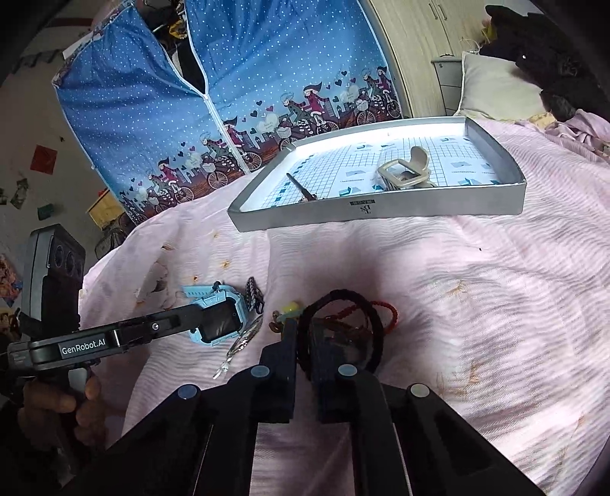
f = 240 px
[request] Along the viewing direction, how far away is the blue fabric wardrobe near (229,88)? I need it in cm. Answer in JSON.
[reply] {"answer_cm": 70}
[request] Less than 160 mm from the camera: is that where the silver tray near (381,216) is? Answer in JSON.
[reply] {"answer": false}
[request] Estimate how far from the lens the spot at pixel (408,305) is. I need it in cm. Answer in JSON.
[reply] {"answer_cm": 14}
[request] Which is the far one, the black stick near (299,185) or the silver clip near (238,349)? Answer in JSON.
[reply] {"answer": "black stick"}
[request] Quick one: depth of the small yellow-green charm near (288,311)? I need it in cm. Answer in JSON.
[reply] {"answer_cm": 17}
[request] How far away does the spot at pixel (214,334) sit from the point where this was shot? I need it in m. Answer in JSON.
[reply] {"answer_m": 0.16}
